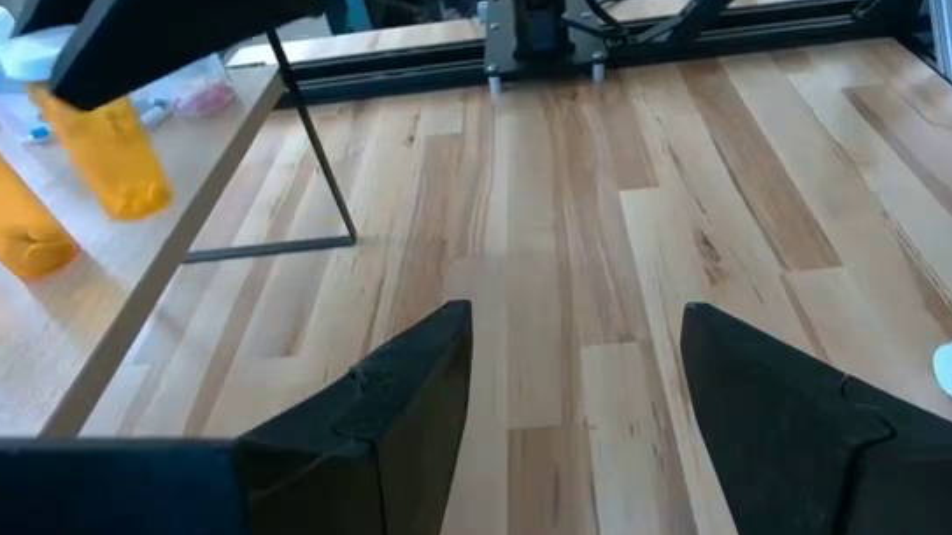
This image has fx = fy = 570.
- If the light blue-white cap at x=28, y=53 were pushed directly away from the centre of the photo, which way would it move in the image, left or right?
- left
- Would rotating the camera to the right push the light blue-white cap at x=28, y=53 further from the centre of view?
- yes
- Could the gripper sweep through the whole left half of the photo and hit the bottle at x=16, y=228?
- yes
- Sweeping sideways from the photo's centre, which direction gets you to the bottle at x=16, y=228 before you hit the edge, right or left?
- left
